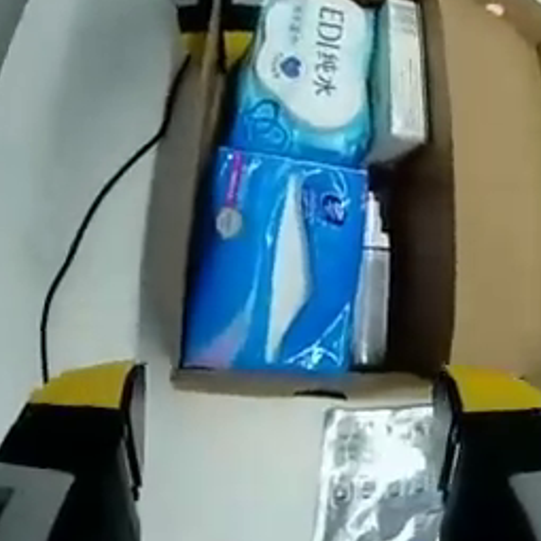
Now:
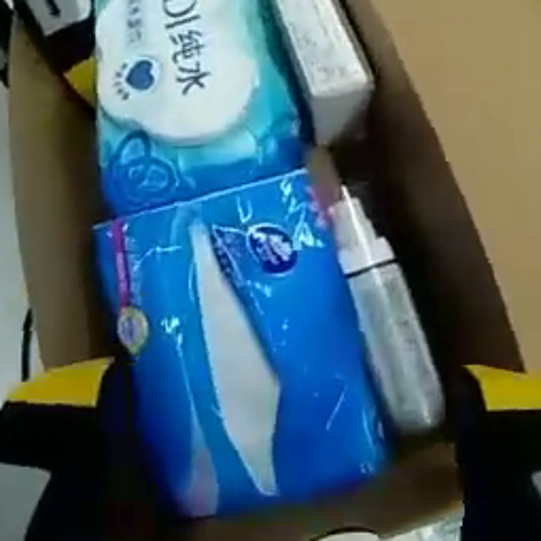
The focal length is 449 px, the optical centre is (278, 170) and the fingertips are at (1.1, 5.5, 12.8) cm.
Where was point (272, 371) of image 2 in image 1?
[305, 286]
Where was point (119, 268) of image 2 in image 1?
[232, 181]
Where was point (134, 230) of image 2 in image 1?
[251, 162]
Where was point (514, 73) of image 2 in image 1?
[502, 170]
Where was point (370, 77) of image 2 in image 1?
[425, 137]
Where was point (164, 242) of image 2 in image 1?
[269, 178]
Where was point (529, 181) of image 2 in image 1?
[485, 234]
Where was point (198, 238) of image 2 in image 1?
[292, 184]
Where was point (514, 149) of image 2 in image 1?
[484, 213]
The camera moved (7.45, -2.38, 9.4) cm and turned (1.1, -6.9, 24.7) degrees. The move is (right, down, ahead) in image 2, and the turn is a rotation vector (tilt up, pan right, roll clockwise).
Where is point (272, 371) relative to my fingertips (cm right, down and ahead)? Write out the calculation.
Match in image 1: (305, 286)
Lens distortion: large, but it mostly cancels out here
Corrected for the turn = (305, 286) rotated by (-1.1, 6.9, -24.7) degrees = (408, 263)
Shift in x = 408 - 272 = 136 px
Pixels from centre = 408 - 278 = 130 px
Depth = (focal length * move right - pixels from centre * move ahead) / shift = (449 * 7.45 - 130 * 9.4) / 136 = (3345.05 - 1222) / 136 = 2123.05 / 136 = 15.6 cm
Right of the camera ~ -0.2 cm
Down from the camera ~ 7.5 cm
From the fingertips = (right, down, depth) - fingertips = (-0.2, 7.5, 15.6) - (1.1, 5.5, 12.8) = (-1.3, 2.0, 2.8) cm
If I closed now, would that point be between the fingertips? no
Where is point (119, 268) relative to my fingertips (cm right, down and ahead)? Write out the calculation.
Match in image 1: (232, 181)
Lens distortion: large, but it mostly cancels out here
Corrected for the turn = (232, 181) rotated by (-1.1, 6.9, -24.7) degrees = (295, 196)
Shift in x = 295 - 119 = 176 px
Pixels from centre = 295 - 278 = 17 px
Depth = (focal length * move right - pixels from centre * move ahead) / shift = (449 * 7.45 - 17 * 9.4) / 176 = (3345.05 - 159.8) / 176 = 3185.25 / 176 = 18.1 cm
Right of the camera ~ -6.8 cm
Down from the camera ~ 4.2 cm
From the fingertips = (right, down, depth) - fingertips = (-6.8, 4.2, 18.1) - (1.1, 5.5, 12.8) = (-7.9, -1.3, 5.3) cm
If I closed now, would that point be between the fingertips? no
